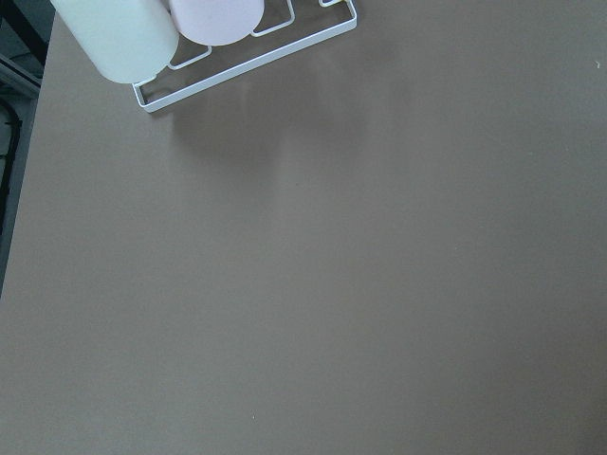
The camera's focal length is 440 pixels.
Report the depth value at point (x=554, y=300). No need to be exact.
380 millimetres
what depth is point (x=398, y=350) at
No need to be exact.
389 millimetres
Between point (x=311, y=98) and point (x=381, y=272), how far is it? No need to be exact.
181 millimetres
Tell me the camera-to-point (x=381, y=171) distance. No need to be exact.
412 millimetres
